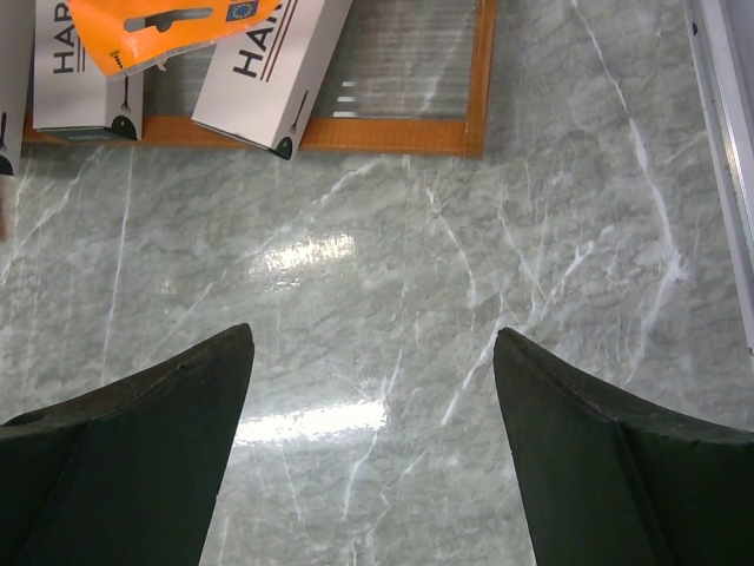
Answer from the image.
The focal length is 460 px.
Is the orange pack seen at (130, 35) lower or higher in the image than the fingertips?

Higher.

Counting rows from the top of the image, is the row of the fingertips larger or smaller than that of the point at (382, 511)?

Smaller.

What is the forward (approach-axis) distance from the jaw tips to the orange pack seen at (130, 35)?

~2.5 inches.

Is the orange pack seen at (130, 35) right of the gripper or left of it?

Left.

